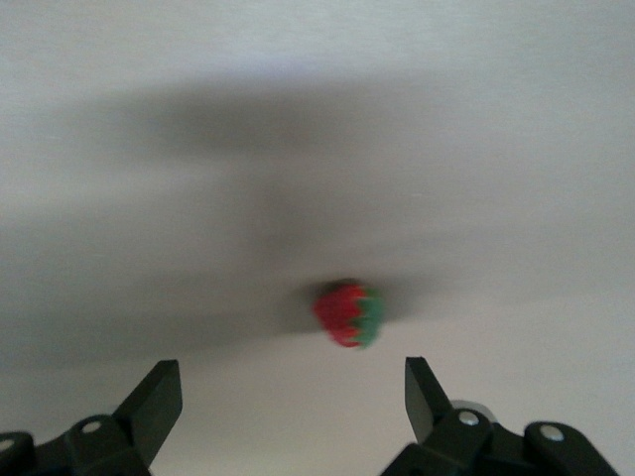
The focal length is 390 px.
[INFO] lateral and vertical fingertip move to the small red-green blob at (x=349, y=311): Right by 26 mm; up by 21 mm.
